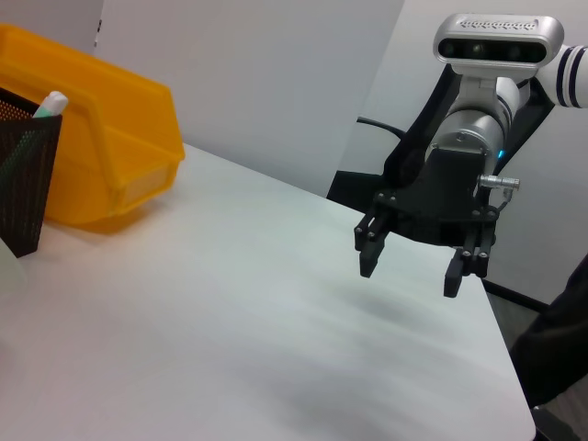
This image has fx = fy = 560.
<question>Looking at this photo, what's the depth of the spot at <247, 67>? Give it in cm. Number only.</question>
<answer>82.0</answer>
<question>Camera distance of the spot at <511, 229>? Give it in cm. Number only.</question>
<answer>279.5</answer>
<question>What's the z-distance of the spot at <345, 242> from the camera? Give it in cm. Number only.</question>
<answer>68.8</answer>
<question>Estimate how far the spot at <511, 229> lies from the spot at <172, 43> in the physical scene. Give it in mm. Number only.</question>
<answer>2372</answer>
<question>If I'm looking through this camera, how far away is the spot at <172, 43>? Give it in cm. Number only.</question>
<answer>81.7</answer>
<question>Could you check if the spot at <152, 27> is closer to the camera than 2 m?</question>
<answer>yes</answer>
